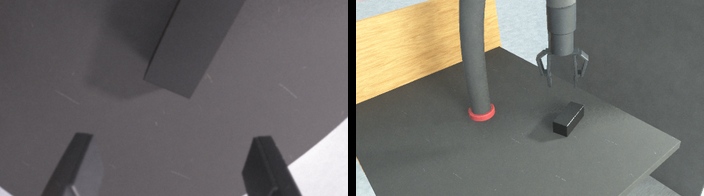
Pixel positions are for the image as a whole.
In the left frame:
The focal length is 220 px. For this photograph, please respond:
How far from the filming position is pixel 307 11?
0.204 metres

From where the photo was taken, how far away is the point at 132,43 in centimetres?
23.0

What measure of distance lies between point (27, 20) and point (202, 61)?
21.4 centimetres

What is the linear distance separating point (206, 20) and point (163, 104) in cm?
12.5

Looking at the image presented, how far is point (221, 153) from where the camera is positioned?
1.009ft

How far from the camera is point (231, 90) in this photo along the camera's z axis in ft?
0.842

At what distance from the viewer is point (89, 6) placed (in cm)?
20.9

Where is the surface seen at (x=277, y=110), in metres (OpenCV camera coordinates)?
(0.139, 0.018, 0.270)

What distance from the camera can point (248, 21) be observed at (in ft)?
0.708

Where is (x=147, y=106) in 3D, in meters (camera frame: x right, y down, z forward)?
(-0.033, 0.010, 0.269)

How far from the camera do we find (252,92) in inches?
10.15

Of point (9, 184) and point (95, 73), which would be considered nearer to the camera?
point (95, 73)

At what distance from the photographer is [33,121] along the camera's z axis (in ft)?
0.944

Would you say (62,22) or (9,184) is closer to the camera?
(62,22)

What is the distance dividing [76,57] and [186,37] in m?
0.138

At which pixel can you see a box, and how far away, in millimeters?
(196,29), 179 millimeters

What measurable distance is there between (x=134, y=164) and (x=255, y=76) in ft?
0.703
